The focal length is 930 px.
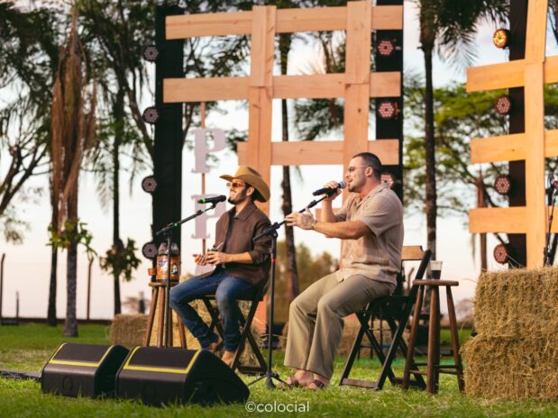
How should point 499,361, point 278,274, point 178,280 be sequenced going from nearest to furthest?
point 499,361, point 178,280, point 278,274

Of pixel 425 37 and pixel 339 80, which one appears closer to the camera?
pixel 339 80

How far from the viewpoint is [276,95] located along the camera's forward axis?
10000 millimetres

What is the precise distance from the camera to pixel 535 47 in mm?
9355

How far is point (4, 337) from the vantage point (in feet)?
40.9

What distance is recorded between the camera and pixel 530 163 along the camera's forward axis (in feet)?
30.5

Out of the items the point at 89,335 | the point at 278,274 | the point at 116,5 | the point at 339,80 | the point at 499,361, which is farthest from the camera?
the point at 278,274

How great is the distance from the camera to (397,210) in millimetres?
5485

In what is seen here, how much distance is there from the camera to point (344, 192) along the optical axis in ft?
31.1

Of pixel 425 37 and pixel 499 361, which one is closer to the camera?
pixel 499 361

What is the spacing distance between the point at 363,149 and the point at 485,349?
4.81 m

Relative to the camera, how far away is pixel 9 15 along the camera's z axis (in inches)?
745

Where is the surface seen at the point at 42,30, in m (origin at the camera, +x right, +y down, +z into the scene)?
(-4.96, -3.76, 19.54)

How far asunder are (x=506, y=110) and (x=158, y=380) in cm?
623

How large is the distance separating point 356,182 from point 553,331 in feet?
4.94

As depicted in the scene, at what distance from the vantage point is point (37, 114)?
19805 millimetres

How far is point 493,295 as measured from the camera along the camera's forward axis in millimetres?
4904

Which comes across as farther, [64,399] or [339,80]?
[339,80]

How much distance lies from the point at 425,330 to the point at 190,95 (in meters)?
3.90

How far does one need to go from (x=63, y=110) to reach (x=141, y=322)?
11.9 ft

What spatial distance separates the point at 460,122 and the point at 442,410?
18.0m

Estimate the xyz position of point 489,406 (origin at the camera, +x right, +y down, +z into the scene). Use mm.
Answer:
(1032, 968, 4556)

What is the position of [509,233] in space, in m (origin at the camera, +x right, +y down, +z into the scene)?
(2.32, 0.25, 9.36)
